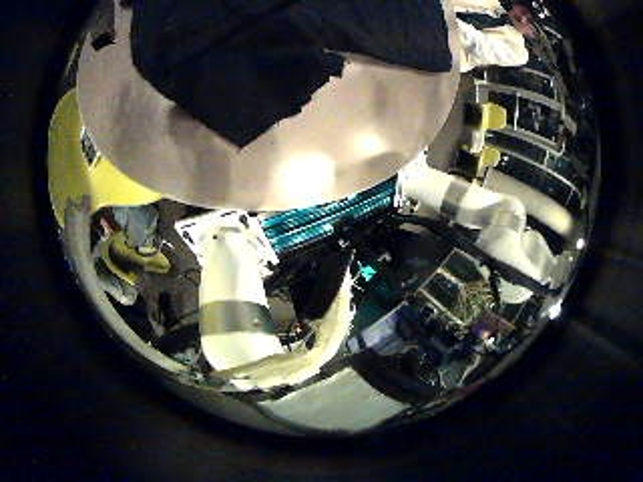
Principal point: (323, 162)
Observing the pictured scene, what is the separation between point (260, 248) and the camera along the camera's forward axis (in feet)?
0.774

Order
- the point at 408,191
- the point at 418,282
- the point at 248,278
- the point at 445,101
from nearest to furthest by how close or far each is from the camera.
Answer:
the point at 248,278
the point at 418,282
the point at 445,101
the point at 408,191

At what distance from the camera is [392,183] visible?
36.5 cm

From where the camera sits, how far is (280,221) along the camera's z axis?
0.260 meters

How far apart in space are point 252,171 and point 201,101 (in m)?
0.083

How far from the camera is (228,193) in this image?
5.68 inches

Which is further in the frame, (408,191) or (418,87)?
(408,191)

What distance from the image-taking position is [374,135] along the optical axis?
0.683ft

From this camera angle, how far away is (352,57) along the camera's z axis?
0.516ft

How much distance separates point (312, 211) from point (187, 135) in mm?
237

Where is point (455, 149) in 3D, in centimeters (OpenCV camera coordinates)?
(226.4, -22.5, 209.0)

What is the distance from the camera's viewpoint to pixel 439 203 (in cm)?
28.2

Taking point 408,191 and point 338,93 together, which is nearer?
point 338,93

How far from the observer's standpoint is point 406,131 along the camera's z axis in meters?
0.239

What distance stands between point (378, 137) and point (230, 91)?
0.630 ft

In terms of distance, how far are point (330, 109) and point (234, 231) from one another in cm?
22.8

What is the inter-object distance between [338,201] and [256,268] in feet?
0.638

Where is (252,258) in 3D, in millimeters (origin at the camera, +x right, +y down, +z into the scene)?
(-112, 149, 199)

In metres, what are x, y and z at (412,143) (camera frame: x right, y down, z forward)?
(0.166, -0.035, 0.257)

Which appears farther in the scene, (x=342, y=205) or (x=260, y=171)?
(x=342, y=205)

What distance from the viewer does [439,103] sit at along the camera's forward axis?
268mm

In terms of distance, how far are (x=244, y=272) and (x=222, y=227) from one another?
7.6 cm

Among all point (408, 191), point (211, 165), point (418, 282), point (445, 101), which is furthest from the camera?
point (408, 191)
